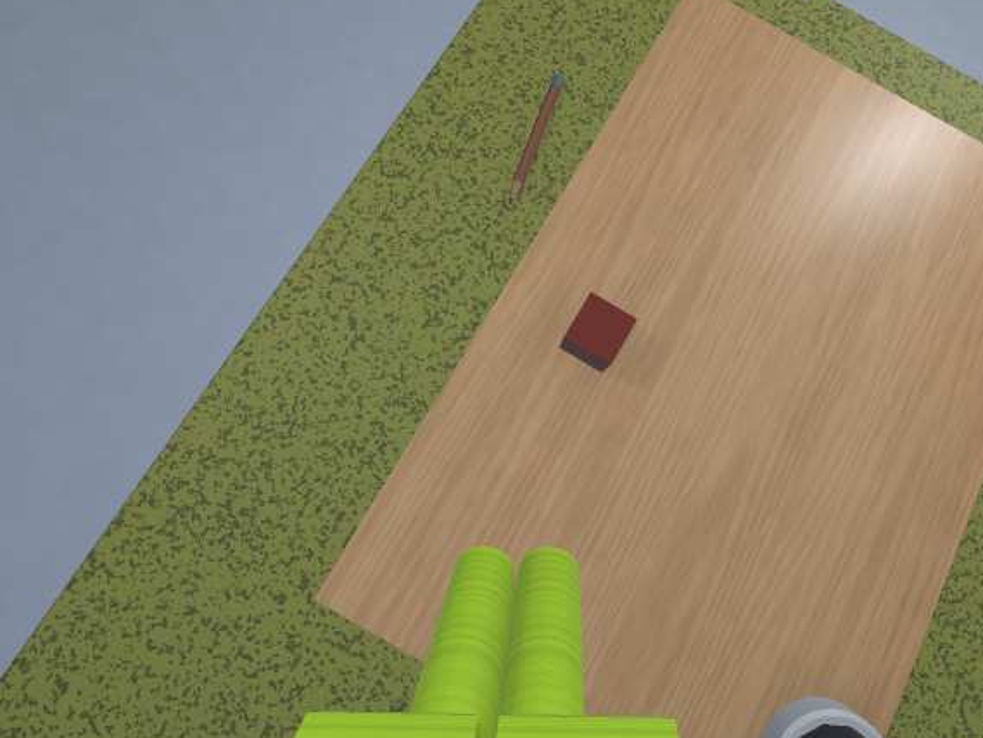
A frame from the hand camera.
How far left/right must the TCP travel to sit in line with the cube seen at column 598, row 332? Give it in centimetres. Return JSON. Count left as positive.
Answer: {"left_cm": -3.2}
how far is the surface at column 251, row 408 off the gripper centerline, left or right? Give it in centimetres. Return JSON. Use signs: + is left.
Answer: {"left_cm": 21.5}
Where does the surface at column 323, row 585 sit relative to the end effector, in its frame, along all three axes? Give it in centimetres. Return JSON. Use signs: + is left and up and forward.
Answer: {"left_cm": 15.4, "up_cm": -17.5, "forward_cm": 19.4}
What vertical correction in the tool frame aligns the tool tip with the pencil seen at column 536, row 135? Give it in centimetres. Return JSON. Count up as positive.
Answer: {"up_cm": 12.3}
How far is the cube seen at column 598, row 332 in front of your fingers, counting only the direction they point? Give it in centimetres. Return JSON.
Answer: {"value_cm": 25.6}
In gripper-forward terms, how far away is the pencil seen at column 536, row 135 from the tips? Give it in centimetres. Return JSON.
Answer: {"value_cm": 35.5}
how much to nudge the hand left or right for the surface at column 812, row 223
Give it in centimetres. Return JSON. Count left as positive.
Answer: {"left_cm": -21.3}
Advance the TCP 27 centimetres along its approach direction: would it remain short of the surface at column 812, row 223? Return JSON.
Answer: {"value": true}
